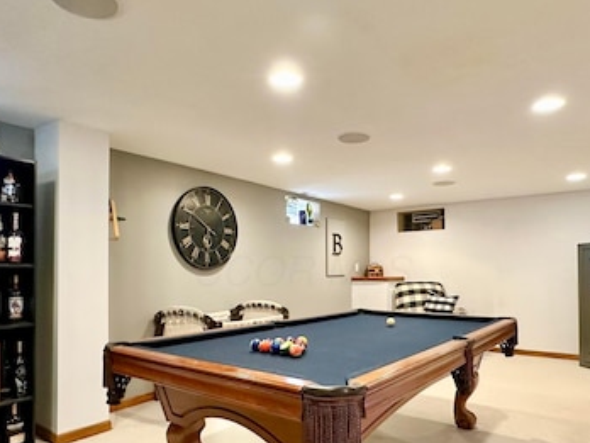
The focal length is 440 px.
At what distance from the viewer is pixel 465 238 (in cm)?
635

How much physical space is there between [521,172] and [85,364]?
14.4ft

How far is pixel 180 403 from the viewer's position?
2.02 m

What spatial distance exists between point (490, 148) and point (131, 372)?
10.6ft

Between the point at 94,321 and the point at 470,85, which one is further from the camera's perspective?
the point at 94,321

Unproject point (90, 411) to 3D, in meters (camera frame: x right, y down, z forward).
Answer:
(-1.47, 1.39, 3.04)

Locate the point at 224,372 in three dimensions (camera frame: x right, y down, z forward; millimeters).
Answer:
(-269, 590, 1629)

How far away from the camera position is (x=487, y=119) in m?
3.02

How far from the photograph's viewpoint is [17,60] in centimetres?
226

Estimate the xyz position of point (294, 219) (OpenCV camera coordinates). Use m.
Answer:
(0.00, 0.02, 5.73)

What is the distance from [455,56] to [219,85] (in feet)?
4.07

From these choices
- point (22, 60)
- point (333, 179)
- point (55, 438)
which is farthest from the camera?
point (333, 179)

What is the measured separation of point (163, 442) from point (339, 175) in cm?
308

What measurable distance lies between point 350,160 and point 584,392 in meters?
3.10

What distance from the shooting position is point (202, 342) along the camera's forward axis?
2.52 m

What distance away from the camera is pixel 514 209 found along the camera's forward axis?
19.7 feet

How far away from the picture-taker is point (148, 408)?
12.0 ft

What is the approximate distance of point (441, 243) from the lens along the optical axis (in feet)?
21.5

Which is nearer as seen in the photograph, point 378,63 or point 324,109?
point 378,63

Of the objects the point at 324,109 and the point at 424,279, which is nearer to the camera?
the point at 324,109

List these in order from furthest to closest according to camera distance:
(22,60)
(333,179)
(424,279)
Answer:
1. (424,279)
2. (333,179)
3. (22,60)

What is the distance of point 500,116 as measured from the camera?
9.67 feet

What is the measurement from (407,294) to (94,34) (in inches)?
205
